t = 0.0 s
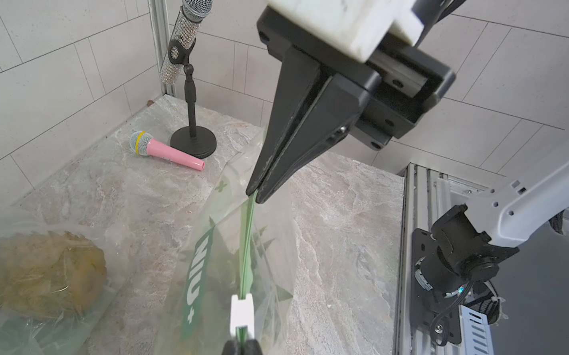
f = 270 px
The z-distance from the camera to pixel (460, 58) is 0.600m.
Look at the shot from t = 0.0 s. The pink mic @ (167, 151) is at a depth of 0.572m.
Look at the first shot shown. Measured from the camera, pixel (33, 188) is 0.490m away.
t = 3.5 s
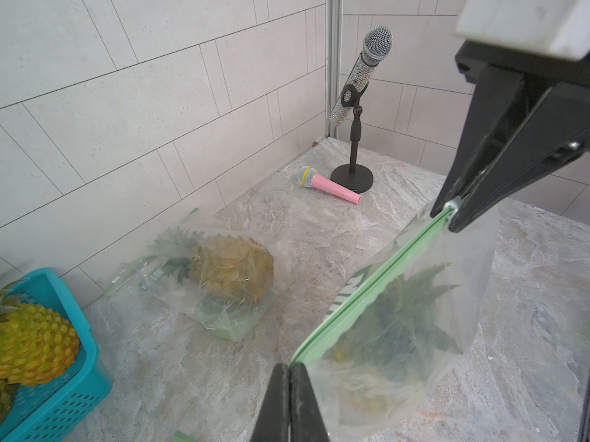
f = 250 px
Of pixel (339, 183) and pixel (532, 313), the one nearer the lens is pixel (532, 313).
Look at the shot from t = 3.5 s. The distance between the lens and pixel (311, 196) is 0.648m.
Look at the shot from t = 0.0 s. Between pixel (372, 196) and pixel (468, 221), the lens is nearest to pixel (468, 221).
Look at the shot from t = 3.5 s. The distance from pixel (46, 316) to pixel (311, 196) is 0.543m.
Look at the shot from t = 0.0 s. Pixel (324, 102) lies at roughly 0.148m from the camera.
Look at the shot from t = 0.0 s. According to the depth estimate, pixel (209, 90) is 0.794m from the camera.
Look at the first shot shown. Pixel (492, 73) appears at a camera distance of 0.603m.
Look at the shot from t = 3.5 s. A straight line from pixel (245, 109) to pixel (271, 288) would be 0.406m long.
